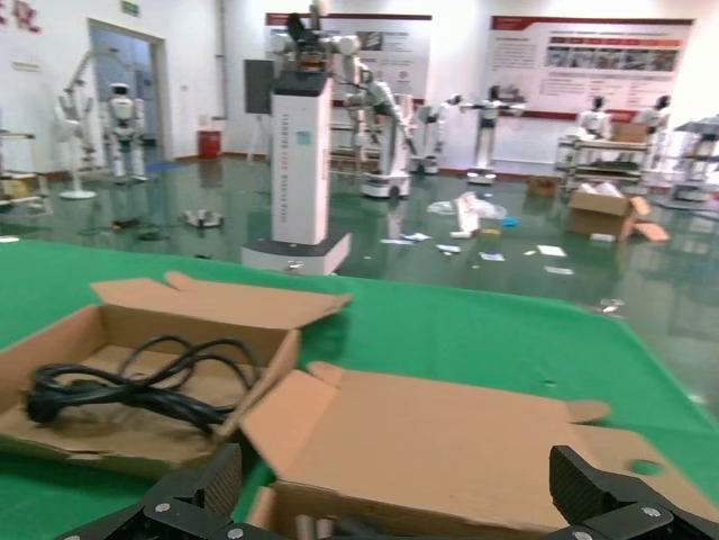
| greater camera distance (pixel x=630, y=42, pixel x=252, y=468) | pixel x=630, y=42 |
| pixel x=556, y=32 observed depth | 574 cm |
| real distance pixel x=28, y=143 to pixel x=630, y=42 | 721 cm |
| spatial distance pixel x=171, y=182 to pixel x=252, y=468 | 607 cm |
